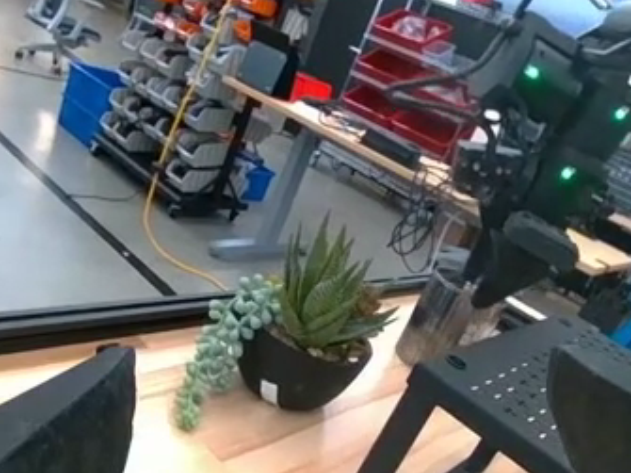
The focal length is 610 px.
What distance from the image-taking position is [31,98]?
4213 millimetres

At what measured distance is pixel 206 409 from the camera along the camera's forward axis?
1.329ft

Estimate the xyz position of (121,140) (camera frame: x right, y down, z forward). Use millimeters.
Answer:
(-1113, -547, 3485)

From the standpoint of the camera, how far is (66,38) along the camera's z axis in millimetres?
4660

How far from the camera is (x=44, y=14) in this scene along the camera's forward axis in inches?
181.94

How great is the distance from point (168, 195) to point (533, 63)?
305.5 centimetres

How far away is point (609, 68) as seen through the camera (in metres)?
0.48

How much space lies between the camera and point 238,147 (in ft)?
11.06

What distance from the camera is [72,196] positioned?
2.95 meters

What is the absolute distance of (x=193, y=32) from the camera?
311.2 cm

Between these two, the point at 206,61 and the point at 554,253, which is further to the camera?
the point at 206,61

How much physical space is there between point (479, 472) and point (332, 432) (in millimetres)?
115

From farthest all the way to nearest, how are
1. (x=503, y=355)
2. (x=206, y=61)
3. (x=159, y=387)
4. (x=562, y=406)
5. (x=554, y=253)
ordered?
(x=206, y=61)
(x=554, y=253)
(x=159, y=387)
(x=503, y=355)
(x=562, y=406)

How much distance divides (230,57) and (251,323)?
2616 millimetres

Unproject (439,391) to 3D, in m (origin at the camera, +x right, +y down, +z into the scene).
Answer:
(0.053, 0.066, 0.259)

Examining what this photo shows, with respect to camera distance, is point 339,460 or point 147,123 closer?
point 339,460

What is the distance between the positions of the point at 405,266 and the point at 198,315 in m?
2.67

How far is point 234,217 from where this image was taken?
3562 mm

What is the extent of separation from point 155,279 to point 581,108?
222.9 cm

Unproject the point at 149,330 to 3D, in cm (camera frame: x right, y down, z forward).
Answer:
(-12.8, 7.3, 46.3)

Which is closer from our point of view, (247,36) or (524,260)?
(524,260)

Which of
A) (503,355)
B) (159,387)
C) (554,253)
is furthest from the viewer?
(554,253)

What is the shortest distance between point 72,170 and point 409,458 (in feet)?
10.48
